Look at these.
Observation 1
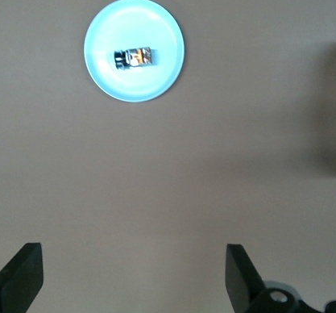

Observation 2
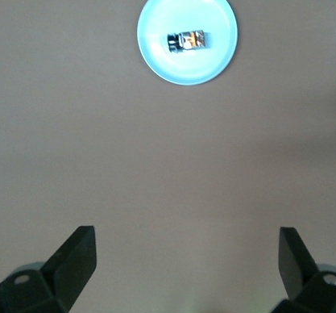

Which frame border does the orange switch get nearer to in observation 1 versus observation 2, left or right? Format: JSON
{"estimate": "left"}
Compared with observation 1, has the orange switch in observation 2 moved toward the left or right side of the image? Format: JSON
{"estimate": "right"}
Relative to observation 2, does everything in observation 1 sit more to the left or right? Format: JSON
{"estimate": "left"}
